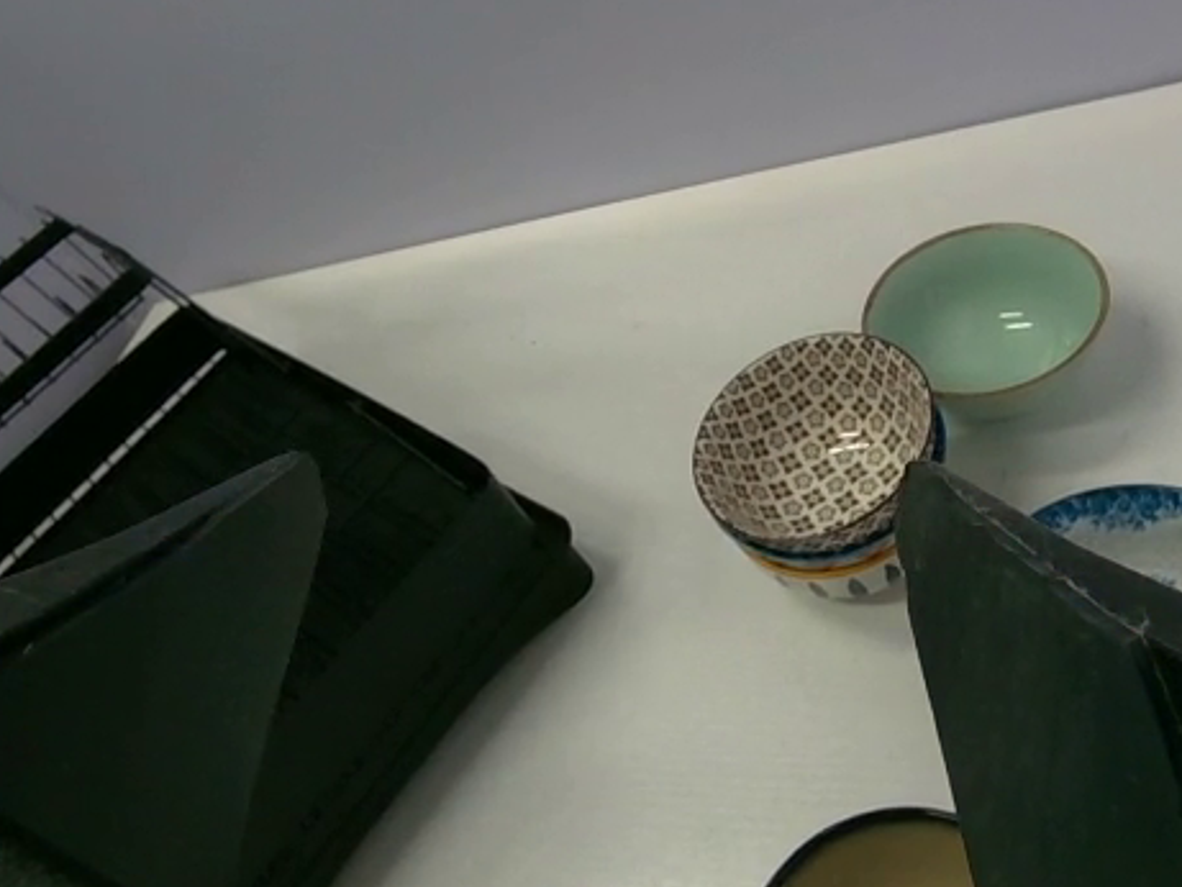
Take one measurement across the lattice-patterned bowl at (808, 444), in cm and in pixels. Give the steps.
Real span ≈ 11.2 cm
Edge pixels: (762, 543), (862, 335)
Span in pixels = √((862 - 762)² + (543 - 335)²) = 231 px
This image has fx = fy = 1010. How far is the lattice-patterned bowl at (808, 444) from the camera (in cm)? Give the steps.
Depth = focal length · real span / span in pixels = 1010 · 11.2 / 231 = 49.0 cm
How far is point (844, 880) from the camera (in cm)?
36.6
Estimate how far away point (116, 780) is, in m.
0.093
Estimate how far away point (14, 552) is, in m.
0.736
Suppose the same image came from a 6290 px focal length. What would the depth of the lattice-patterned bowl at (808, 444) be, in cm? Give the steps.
Depth = focal length · real span / span in pixels = 6290 · 11.2 / 231 = 305.0 cm
